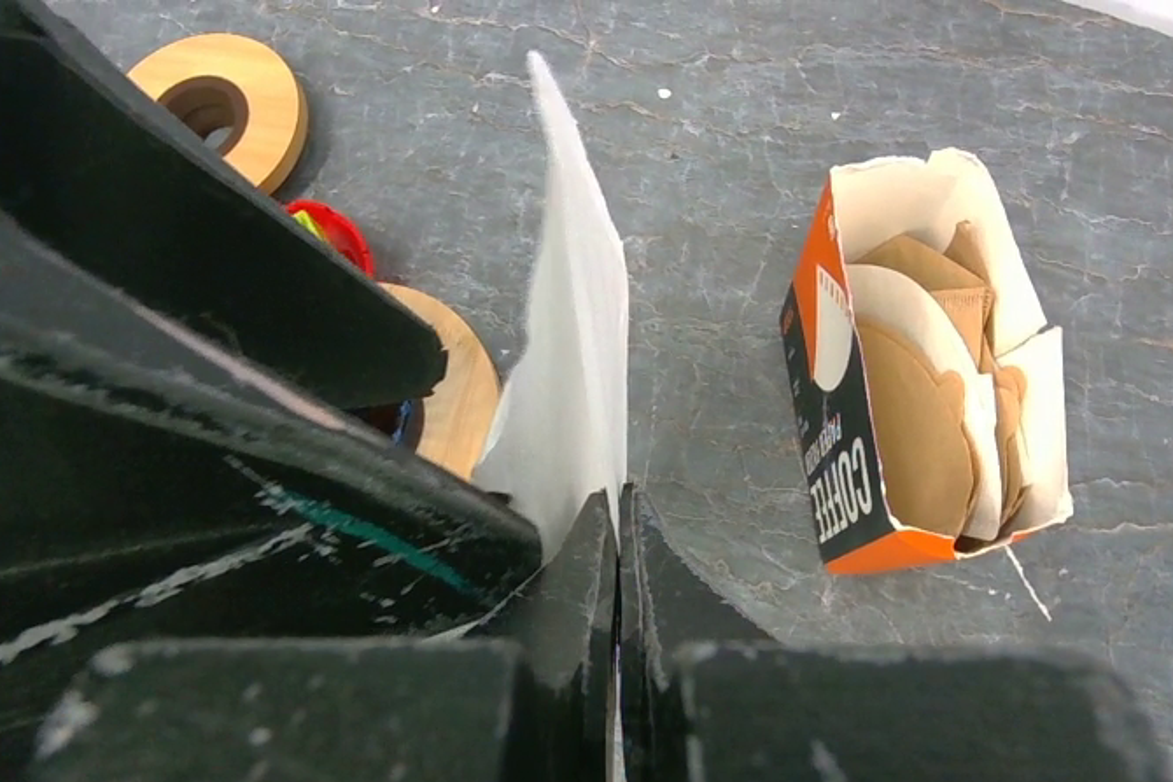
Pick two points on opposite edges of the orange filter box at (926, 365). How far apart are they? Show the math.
Physical size ~ 14.7 cm
Edge pixels: (892, 158), (958, 556)
Size in the image = sqrt((958 - 892)**2 + (556 - 158)**2) = 403 px
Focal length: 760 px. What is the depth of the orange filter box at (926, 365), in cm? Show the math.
Distance = focal length * physical size / size in the image = 760 * 14.7 / 403 = 27.7 cm
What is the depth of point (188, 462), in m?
0.07
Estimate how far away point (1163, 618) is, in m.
0.34
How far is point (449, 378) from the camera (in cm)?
29.8
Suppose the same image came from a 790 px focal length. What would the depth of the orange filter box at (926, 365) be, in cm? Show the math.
Distance = focal length * physical size / size in the image = 790 * 14.7 / 403 = 28.8 cm
